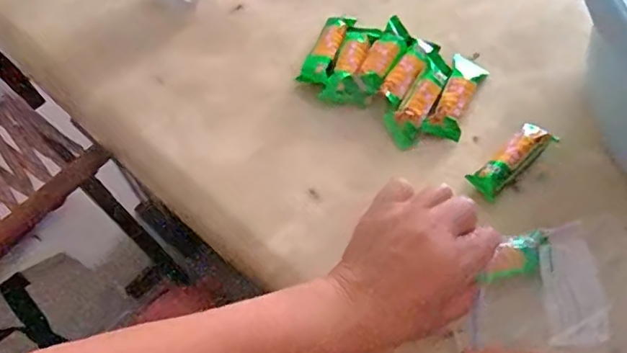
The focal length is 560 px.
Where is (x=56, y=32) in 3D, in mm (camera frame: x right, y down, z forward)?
(-316, -177, 684)

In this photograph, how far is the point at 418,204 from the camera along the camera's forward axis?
358mm

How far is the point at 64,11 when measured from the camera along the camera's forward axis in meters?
0.671

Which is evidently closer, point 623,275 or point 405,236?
point 405,236

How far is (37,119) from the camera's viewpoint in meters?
0.660

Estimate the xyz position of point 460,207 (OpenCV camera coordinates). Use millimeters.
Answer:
(94, 20, 356)

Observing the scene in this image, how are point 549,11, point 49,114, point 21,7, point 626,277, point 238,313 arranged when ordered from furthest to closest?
point 49,114 → point 21,7 → point 549,11 → point 626,277 → point 238,313

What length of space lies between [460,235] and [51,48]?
57.8 cm

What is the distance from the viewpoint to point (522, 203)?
0.441m

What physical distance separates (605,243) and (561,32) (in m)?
0.234

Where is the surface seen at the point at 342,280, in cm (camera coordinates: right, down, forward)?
(1.8, 6.5, 34.8)

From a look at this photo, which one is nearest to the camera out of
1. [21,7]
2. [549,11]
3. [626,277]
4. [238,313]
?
[238,313]

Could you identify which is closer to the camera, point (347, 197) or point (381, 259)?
point (381, 259)

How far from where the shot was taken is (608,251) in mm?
420

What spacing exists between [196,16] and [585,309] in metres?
0.433

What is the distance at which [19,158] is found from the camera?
62.9 centimetres

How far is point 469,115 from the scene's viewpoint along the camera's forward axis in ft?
1.593

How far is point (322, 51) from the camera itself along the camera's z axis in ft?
1.637

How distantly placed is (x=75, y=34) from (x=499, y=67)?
51.3 centimetres

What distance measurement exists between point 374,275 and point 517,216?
154mm

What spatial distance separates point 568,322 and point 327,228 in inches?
7.38

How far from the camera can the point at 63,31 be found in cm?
68.8

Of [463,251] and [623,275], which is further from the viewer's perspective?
[623,275]
